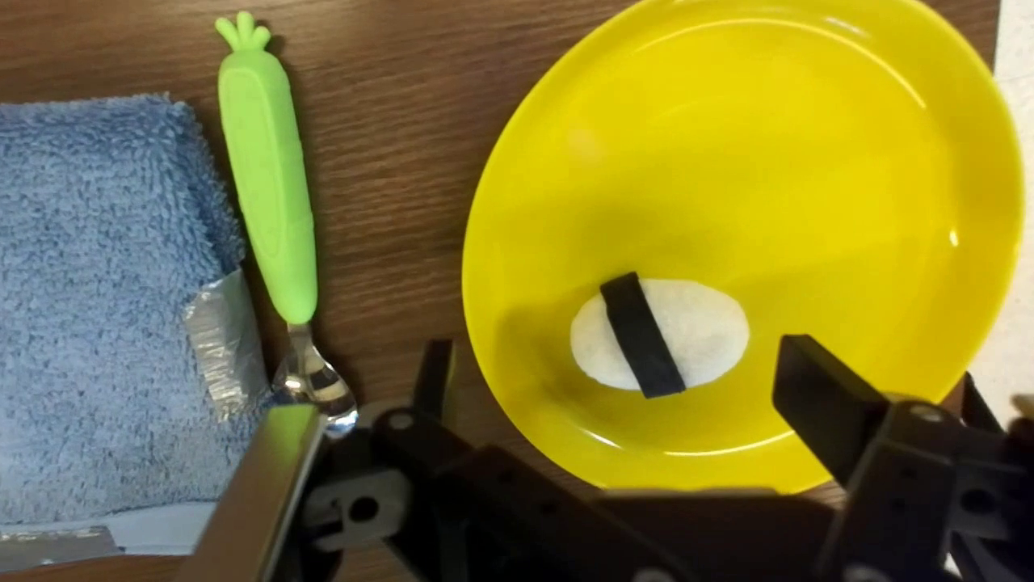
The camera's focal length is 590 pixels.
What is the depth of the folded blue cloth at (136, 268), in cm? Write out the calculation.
Physical size: about 15.0 cm
Edges: (136, 95), (136, 517)
Apparent size = 517 - 95 = 422 px
Distance = focal length * physical size / apparent size = 590 * 15.0 / 422 = 21.0 cm
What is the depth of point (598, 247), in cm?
21.5
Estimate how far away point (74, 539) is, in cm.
22.6
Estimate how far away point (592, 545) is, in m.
0.076
